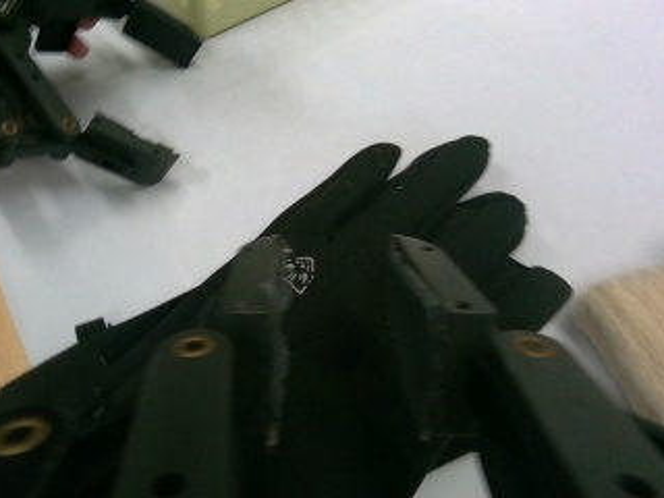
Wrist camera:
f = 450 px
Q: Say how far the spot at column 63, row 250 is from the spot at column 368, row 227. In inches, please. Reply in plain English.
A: Between the spot at column 63, row 250 and the spot at column 368, row 227, the distance is 5.4 inches.
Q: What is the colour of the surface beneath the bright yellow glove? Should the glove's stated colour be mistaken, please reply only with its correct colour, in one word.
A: Black
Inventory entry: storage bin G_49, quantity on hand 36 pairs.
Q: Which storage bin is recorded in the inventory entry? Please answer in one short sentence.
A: The recorded storage bin is G_49.
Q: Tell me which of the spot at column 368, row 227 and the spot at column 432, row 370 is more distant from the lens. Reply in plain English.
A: Of the spot at column 368, row 227 and the spot at column 432, row 370, the camera is farther from the spot at column 368, row 227.
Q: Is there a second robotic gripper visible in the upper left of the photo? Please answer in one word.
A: Yes
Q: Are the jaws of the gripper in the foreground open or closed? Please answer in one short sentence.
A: The jaws of the foreground gripper are open.
